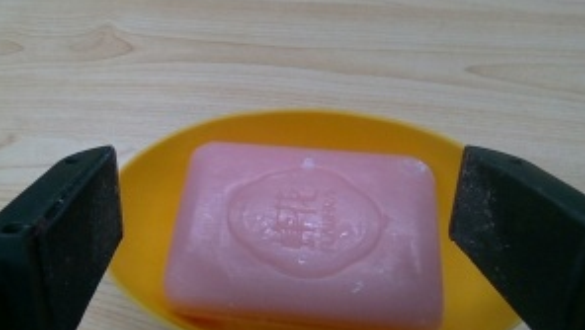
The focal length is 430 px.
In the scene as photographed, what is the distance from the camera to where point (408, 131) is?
0.451 ft

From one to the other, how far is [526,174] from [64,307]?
0.283ft

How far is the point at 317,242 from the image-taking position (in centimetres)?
12.2

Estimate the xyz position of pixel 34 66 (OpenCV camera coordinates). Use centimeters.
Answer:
(-14.3, -5.5, 22.3)

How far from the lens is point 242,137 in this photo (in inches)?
5.58

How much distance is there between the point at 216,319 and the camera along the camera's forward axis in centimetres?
11.8

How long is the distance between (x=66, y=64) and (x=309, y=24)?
134mm

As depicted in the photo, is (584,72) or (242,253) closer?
(242,253)

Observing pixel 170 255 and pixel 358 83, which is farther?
pixel 358 83

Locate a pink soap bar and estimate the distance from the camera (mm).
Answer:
(305, 238), 122 mm

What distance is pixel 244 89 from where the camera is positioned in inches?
8.36

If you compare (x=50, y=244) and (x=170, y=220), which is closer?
(x=50, y=244)

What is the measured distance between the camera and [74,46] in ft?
0.750

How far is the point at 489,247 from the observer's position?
92mm

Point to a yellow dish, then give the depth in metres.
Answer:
(149, 184), 0.136 metres

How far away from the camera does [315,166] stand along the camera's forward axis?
0.431 feet

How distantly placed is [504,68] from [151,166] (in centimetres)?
17.2

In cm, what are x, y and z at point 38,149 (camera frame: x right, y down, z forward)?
(-12.5, -0.8, 20.0)

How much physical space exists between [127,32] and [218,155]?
0.141m
